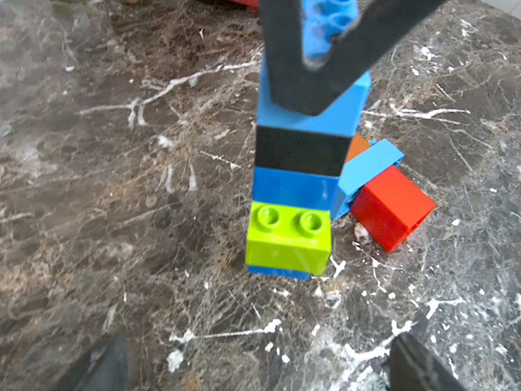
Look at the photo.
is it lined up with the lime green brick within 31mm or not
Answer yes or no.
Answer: yes
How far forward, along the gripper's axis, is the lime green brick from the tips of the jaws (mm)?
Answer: 41mm
